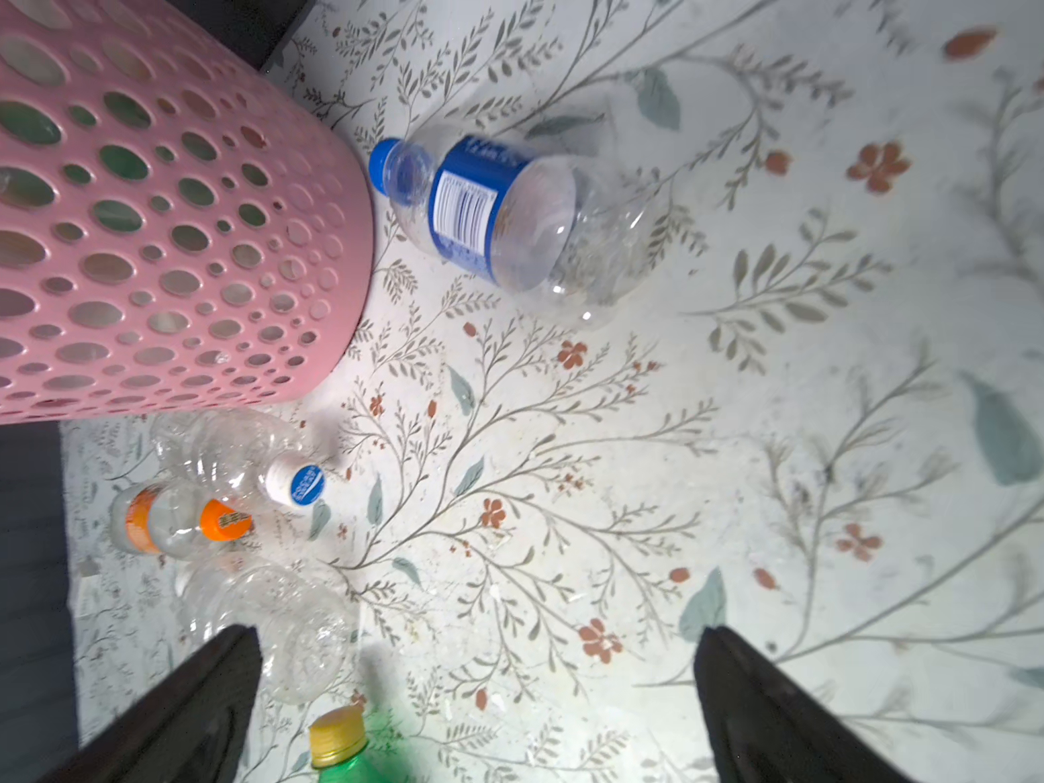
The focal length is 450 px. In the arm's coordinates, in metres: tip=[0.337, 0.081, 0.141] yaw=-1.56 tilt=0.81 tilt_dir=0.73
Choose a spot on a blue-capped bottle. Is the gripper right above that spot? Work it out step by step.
Blue-capped bottle: pixel (534, 219)
Spot straight below the gripper: (639, 542)
Offset right in the picture ≈ -0.019 m
Offset up in the picture ≈ 0.120 m
Picture right, in the arm's axes = (cos(yaw), sin(yaw)) = (cos(-1.56), sin(-1.56)) = (0.011, -1.000)
Picture up, in the arm's axes = (-sin(yaw), cos(yaw)) = (1.000, 0.011)
Move = offset right × picture right + offset up × picture up = -0.019 × (0.011, -1.000) + 0.120 × (1.000, 0.011) = (0.120, 0.020) m
Target = tip + move = (0.337, 0.081) + (0.120, 0.020) = (0.457, 0.101) m
Distance to move = √(0.120² + 0.020²) = 0.122 m
Lined up (within 0.02 m)? 0.122 ≥ 0.02, so no
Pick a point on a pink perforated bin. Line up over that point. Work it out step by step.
Pink perforated bin: pixel (114, 219)
Spot straight below the gripper: (639, 542)
Offset right in the picture ≈ -0.155 m
Offset up in the picture ≈ 0.123 m
Picture right, in the arm's axes = (cos(yaw), sin(yaw)) = (cos(-1.56), sin(-1.56)) = (0.011, -1.000)
Picture up, in the arm's axes = (-sin(yaw), cos(yaw)) = (1.000, 0.011)
Move = offset right × picture right + offset up × picture up = -0.155 × (0.011, -1.000) + 0.123 × (1.000, 0.011) = (0.121, 0.156) m
Target = tip + move = (0.337, 0.081) + (0.121, 0.156) = (0.458, 0.237) m
Distance to move = √(0.121² + 0.156²) = 0.197 m
Already lined up (within 0.02 m)? 0.197 ≥ 0.02, so no
